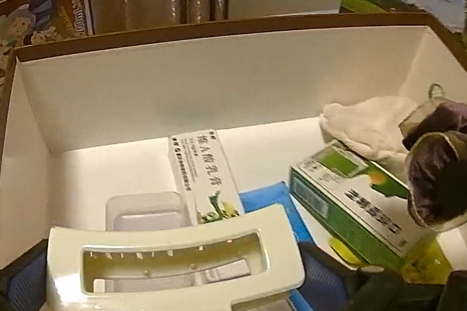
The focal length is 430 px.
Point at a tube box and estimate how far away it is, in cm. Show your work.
Pixel: (205, 178)
Edges: (177, 185), (229, 167)
Span in the image = √((229 - 177)² + (185 - 167)²) = 55 px
Physical span ≈ 4.2 cm
Distance from the camera = focal length · physical span / span in the image = 430 · 4.2 / 55 = 32.8 cm
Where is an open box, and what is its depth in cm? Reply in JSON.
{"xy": [424, 49], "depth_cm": 32.3}
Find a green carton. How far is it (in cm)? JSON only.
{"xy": [353, 206], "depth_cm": 27.7}
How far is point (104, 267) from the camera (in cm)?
13.5
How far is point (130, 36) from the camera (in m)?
0.286
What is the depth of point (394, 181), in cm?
28.8
